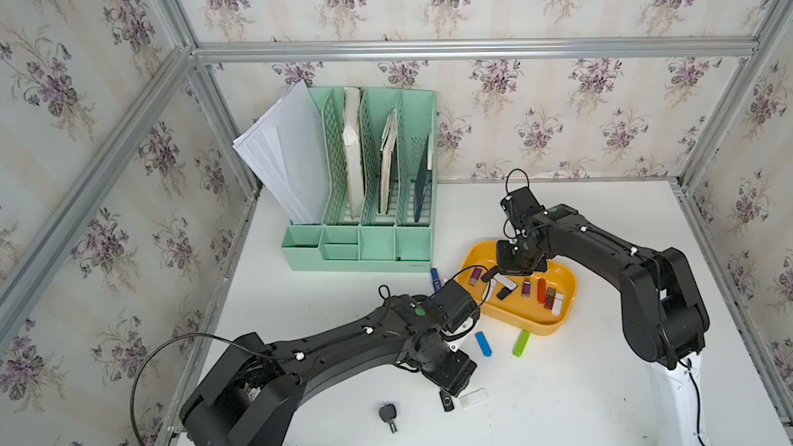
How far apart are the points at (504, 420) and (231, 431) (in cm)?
53.3
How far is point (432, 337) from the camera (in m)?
0.622
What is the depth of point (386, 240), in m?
1.041
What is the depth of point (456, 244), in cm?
109.6
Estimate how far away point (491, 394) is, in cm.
86.8
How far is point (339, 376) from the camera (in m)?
0.512
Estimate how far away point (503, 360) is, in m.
0.915
